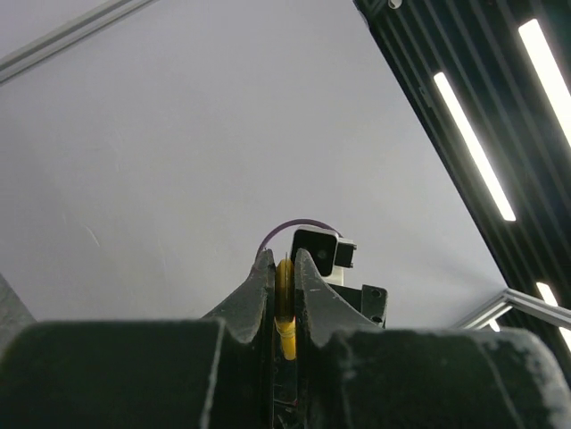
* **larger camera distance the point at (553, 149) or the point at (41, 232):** point at (553, 149)
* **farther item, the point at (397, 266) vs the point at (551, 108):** point at (551, 108)
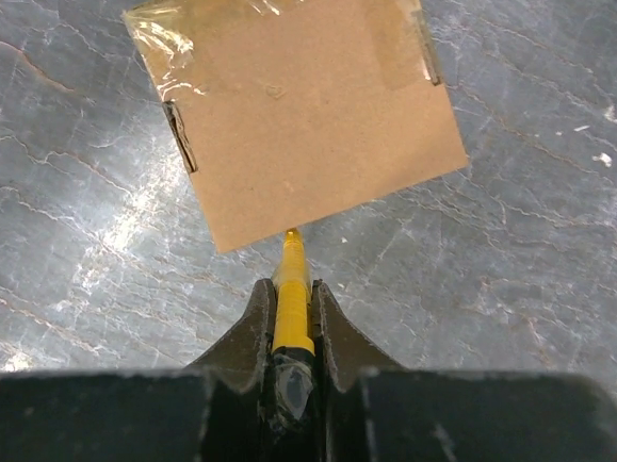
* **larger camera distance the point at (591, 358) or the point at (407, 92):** point at (591, 358)
